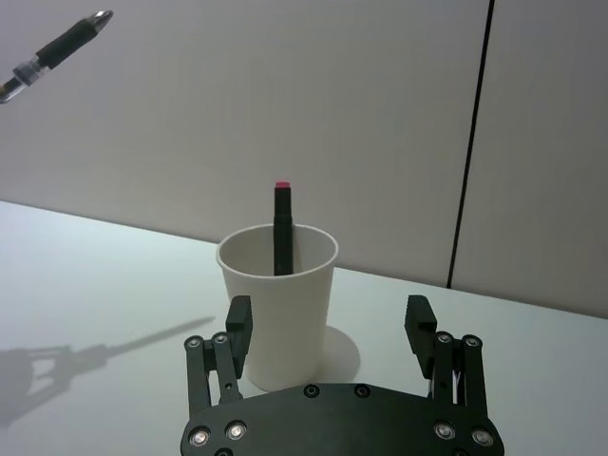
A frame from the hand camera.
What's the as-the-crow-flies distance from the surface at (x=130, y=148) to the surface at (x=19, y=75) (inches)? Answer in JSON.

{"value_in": 12.8}

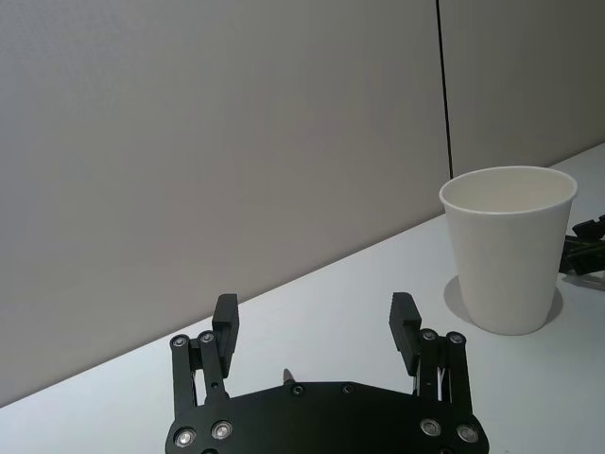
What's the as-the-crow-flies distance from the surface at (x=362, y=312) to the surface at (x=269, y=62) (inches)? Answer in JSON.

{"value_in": 10.0}

